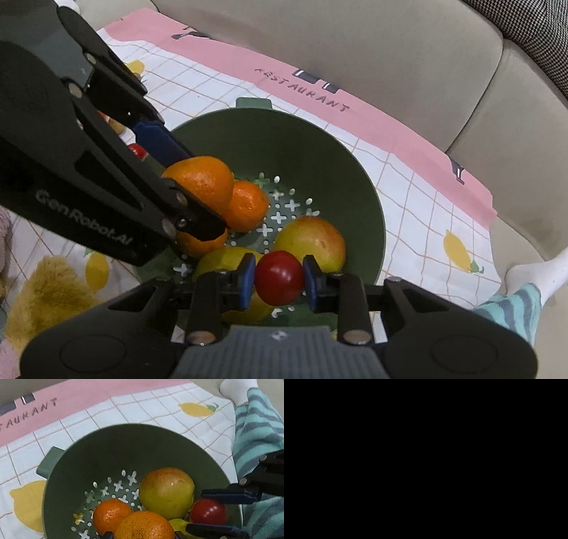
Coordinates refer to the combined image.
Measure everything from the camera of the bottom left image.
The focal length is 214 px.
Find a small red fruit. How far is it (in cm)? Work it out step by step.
Pixel: (209, 511)
Opposite edges: (190, 510), (227, 513)
Size in pixels = sqrt((227 - 190)^2 + (513 - 510)^2) = 37 px
Actual size: about 3.3 cm
Distance from the camera = focal length * actual size / size in pixels = 214 * 3.3 / 37 = 19.1 cm
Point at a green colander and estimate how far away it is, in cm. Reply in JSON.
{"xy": [116, 443], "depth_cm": 23.8}
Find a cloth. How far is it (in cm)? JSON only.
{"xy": [1, 472], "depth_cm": 25.1}
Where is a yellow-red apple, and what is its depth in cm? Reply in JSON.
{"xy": [166, 493], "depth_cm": 22.9}
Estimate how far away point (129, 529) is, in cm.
13.4
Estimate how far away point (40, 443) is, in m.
0.288
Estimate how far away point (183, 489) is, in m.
0.230
